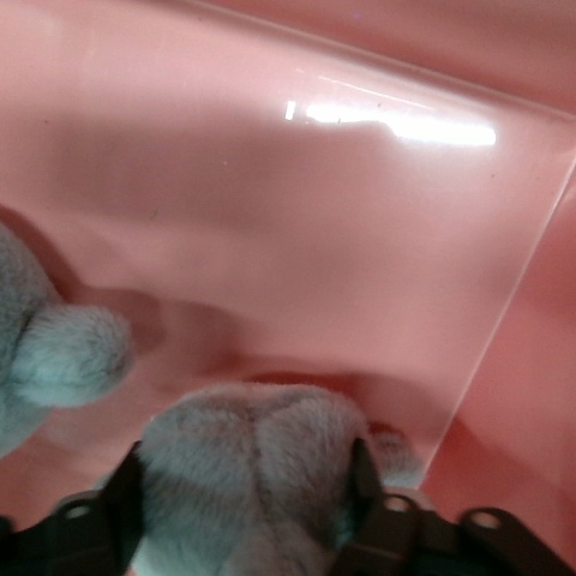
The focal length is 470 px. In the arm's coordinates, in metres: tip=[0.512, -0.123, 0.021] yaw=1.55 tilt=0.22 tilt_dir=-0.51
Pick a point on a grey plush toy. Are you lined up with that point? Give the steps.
Grey plush toy: pixel (246, 462)
Spot straight below the gripper: (258, 422)
Gap right in the picture ≈ 0.005 m (measured parallel to the ground, though from here the point appears left of the landing spot)
Gap up in the picture ≈ 0.023 m (measured parallel to the ground, though from here the point appears below the landing spot)
Picture right, in the arm's axes = (cos(yaw), sin(yaw)) = (cos(1.55), sin(1.55)) = (0.021, 1.000)
Picture up, in the arm's axes = (-sin(yaw), cos(yaw)) = (-1.000, 0.021)
Move = gap right * picture right + gap up * picture up = 0.005 * (0.021, 1.000) + 0.023 * (-1.000, 0.021) = (-0.023, 0.005) m
Goal = tip + move = (0.512, -0.123) + (-0.023, 0.005) = (0.489, -0.118) m
Length of the move = sqrt((-0.023)^2 + 0.005^2) = 0.024 m
Lined up (within 0.02 m)? 0.024 >= 0.02, so no
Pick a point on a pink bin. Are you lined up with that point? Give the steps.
Pink bin: pixel (390, 203)
Spot straight below the gripper: (258, 422)
Gap right in the picture ≈ 0.046 m
Gap up in the picture ≈ 0.086 m
Picture right, in the arm's axes = (cos(yaw), sin(yaw)) = (cos(1.55), sin(1.55)) = (0.021, 1.000)
Picture up, in the arm's axes = (-sin(yaw), cos(yaw)) = (-1.000, 0.021)
Move = gap right * picture right + gap up * picture up = 0.046 * (0.021, 1.000) + 0.086 * (-1.000, 0.021) = (-0.085, 0.048) m
Goal = tip + move = (0.512, -0.123) + (-0.085, 0.048) = (0.427, -0.075) m
Length of the move = sqrt((-0.085)^2 + 0.048^2) = 0.098 m
Lined up (within 0.02 m)? 0.098 >= 0.02, so no
